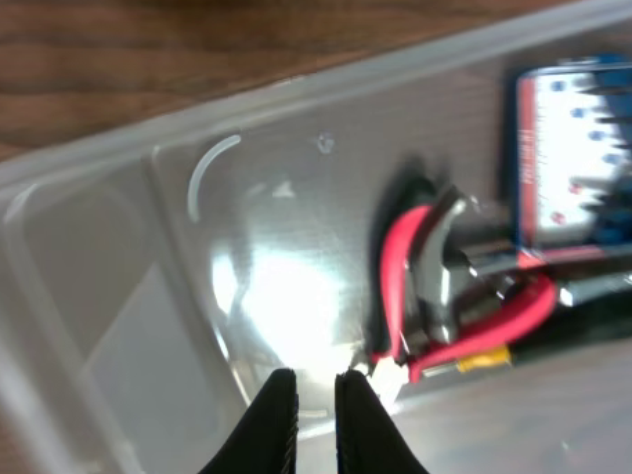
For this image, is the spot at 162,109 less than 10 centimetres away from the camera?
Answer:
no
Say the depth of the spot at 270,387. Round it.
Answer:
Looks like 8 centimetres.
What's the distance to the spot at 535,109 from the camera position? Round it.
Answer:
17 centimetres.
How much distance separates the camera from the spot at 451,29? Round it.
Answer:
About 17 centimetres from the camera.
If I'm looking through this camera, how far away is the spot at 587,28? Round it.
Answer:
I'd say 17 centimetres.
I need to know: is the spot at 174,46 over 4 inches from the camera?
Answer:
yes
